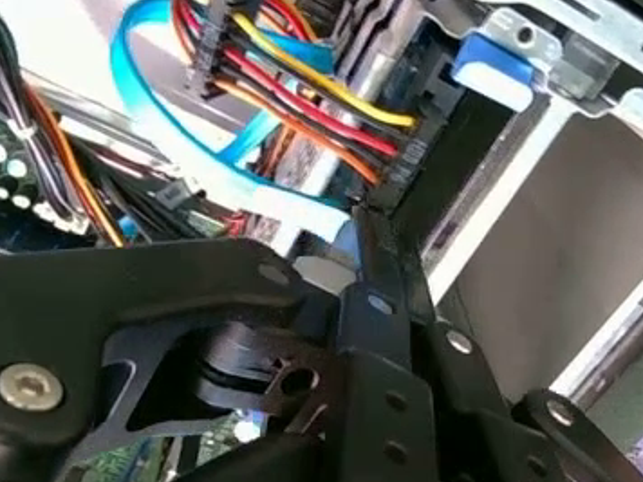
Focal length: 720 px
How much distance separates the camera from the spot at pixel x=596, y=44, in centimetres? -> about 14 centimetres
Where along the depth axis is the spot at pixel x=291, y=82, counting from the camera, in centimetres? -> about 16 centimetres
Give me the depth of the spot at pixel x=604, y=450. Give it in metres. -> about 0.11 metres
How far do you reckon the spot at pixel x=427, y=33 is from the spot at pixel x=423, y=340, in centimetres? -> about 8 centimetres
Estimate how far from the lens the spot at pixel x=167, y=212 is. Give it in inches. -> about 11 inches
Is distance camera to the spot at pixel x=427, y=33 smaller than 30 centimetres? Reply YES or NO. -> YES
